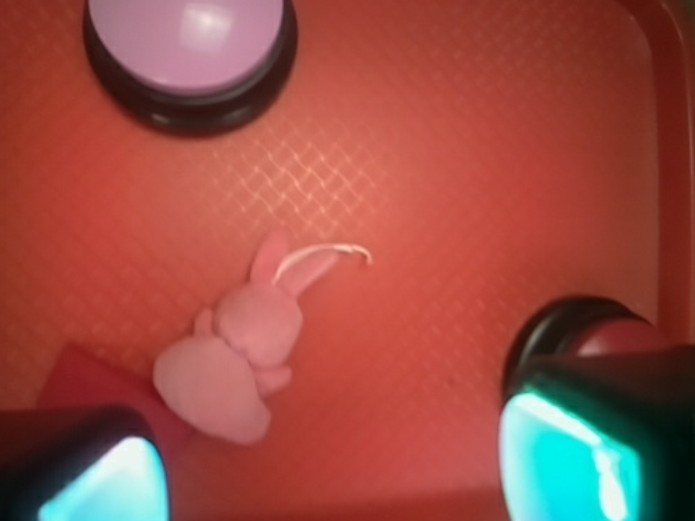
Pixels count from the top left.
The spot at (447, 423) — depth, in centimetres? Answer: 22.3
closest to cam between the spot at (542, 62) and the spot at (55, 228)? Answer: spot at (55, 228)
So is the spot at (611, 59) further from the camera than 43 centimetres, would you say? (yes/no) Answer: no
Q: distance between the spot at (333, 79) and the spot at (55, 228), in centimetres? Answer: 13.7
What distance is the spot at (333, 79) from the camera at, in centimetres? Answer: 21.4
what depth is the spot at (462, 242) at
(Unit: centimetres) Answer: 22.7
